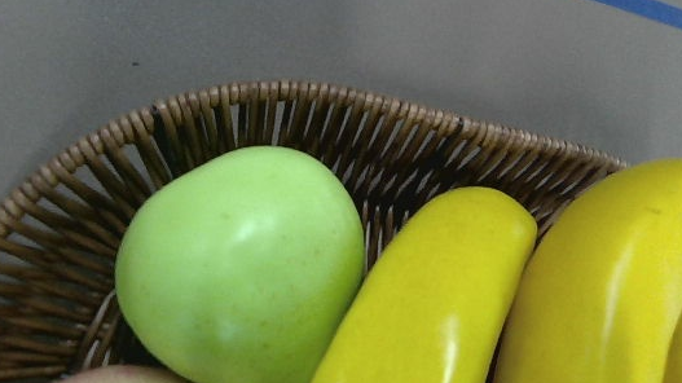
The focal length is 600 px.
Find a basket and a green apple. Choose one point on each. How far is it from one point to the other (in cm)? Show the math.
Basket: pixel (21, 315), depth ≈ 18.4 cm
Green apple: pixel (240, 269), depth ≈ 15.0 cm
Gap in the image plane ≈ 7.5 cm
Depth gap = 18.4 - 15.0 = 3.4 cm
Distance = √(gap in the image plane² + depth gap²) = √(7.5² + 3.4²) = 8.2 cm
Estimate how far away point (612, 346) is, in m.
0.13
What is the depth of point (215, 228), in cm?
15.2
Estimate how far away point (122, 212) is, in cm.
19.7
